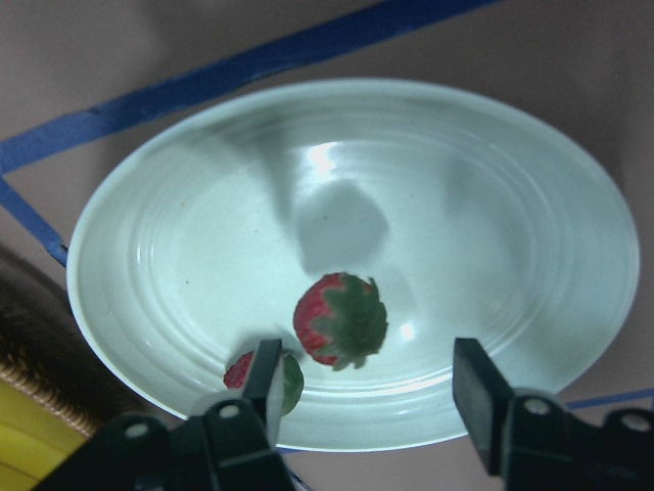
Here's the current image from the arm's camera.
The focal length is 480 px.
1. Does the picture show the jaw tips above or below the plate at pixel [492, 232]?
below
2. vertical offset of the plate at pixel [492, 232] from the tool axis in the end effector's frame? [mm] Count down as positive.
-40
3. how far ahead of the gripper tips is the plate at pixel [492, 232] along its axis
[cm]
1.8
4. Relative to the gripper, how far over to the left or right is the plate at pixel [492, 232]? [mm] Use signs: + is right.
43
